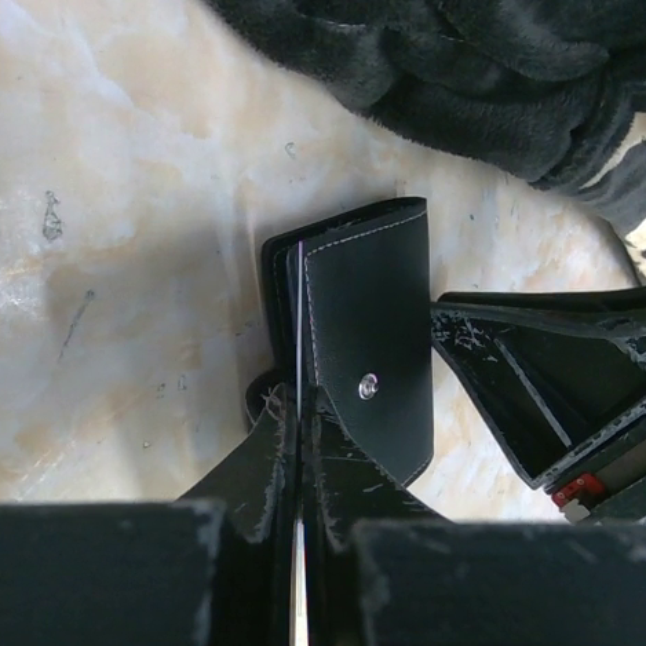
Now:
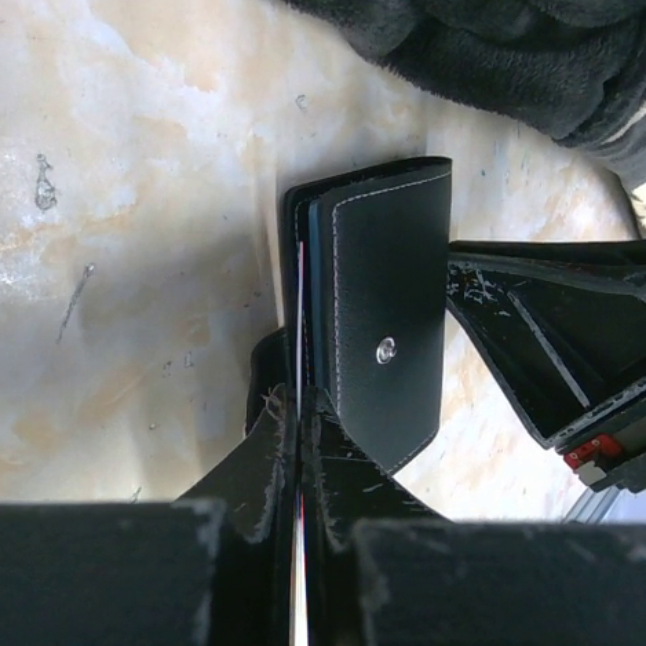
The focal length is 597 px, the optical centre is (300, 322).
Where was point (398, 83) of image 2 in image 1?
[383, 133]
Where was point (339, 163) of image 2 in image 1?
[327, 205]
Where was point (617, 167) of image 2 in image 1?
[604, 212]
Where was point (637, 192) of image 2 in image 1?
[629, 238]
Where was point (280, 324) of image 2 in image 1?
[269, 356]
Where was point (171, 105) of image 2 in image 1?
[168, 150]
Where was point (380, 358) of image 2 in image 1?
[363, 394]
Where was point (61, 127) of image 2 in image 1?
[68, 167]
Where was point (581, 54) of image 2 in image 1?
[547, 105]
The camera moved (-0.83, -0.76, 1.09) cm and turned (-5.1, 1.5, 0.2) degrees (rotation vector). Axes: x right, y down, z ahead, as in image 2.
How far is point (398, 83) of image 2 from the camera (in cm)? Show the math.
In image 1: (383, 133)
Lens distortion: small
Corrected for the turn = (383, 133) rotated by (5.1, -1.5, -0.2) degrees = (369, 73)
Disparity in x = 369 − 398 = -29 px
Pixels from centre = 369 − 300 = 69 px
Depth = (focal length × move right − pixels from centre × move ahead) ÷ disparity = (597 × (-0.83) − 69 × 1.09) ÷ (-29) = (-495.51 − 75.21) ÷ (-29) = -570.72 ÷ (-29) = 19.7 cm
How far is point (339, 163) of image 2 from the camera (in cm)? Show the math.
In image 1: (327, 205)
Lens distortion: small
Corrected for the turn = (327, 205) rotated by (5.1, -1.5, -0.2) degrees = (311, 149)
Disparity in x = 311 − 339 = -28 px
Pixels from centre = 311 − 300 = 11 px
Depth = (focal length × move right − pixels from centre × move ahead) ÷ disparity = (597 × (-0.83) − 11 × 1.09) ÷ (-28) = (-495.51 − 11.99) ÷ (-28) = -507.5 ÷ (-28) = 18.1 cm
